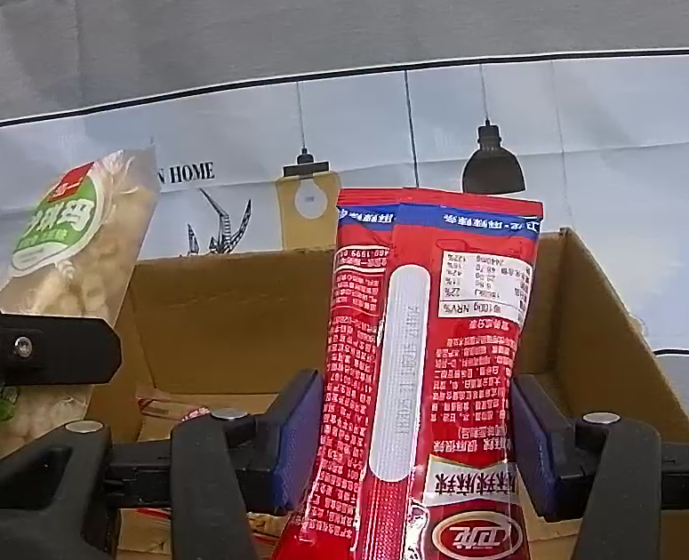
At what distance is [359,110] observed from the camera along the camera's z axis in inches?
22.91

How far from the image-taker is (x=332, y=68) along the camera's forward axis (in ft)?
1.90

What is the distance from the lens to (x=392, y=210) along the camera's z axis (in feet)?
0.57

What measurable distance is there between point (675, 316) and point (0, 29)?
68.4 cm

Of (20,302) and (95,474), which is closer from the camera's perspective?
(95,474)

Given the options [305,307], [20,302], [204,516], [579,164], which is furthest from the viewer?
[579,164]

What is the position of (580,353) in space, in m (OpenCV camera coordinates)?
(0.130, 0.042, 0.351)

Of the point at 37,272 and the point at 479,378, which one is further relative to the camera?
the point at 37,272

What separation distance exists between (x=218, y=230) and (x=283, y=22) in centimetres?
20.1

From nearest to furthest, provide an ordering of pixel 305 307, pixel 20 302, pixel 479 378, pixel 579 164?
pixel 479 378
pixel 20 302
pixel 305 307
pixel 579 164

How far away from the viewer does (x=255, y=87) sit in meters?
0.59

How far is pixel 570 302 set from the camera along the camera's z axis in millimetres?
361

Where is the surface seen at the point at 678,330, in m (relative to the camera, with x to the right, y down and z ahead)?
(0.257, 0.042, 0.468)

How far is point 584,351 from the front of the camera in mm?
346

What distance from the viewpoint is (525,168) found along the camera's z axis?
573 mm

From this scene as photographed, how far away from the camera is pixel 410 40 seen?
568mm

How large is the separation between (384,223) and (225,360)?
271 millimetres

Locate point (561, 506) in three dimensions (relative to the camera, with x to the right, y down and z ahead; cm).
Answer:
(3.2, 3.5, 9.2)

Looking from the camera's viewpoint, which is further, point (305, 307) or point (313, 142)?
point (313, 142)

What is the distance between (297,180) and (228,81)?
11.3cm

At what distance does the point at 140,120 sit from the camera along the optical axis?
0.60 m

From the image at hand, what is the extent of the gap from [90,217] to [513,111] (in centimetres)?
46.0

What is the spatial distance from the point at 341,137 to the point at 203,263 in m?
0.25
